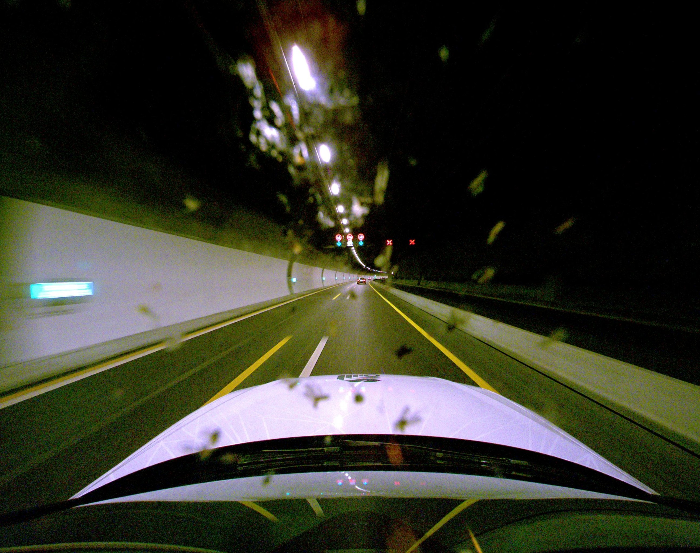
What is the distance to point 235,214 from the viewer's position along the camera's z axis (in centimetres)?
1175

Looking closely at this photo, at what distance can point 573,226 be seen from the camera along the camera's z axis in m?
12.1

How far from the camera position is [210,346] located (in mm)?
6066

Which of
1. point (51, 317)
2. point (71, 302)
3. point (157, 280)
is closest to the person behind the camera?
point (51, 317)

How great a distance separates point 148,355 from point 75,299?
240 centimetres

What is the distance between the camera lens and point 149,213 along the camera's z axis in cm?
763

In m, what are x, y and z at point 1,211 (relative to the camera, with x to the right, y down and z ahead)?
(-6.25, -1.10, 4.63)

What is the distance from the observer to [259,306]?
14009mm

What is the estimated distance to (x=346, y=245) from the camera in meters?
31.5

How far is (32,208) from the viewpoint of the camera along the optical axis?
16.6ft

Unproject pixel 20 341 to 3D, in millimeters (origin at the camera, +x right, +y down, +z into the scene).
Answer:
(-6266, 1231, 4915)

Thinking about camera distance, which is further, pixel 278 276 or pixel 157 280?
pixel 278 276

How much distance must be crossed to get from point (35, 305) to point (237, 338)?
3.83 meters

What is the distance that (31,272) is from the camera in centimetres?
519

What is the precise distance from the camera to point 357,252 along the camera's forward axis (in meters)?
64.9

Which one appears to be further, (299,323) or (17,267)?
(299,323)

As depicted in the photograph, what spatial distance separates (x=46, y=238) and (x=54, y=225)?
0.31 m

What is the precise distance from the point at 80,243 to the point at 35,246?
0.85 meters

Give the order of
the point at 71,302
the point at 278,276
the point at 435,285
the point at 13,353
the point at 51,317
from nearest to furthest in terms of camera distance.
the point at 13,353, the point at 51,317, the point at 71,302, the point at 278,276, the point at 435,285

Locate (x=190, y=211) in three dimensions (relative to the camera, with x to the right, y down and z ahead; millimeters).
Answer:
(-5753, -2197, 9155)

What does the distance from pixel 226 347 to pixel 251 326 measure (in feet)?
8.07

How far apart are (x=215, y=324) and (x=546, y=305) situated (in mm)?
14133

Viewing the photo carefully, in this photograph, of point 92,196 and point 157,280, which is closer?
point 92,196
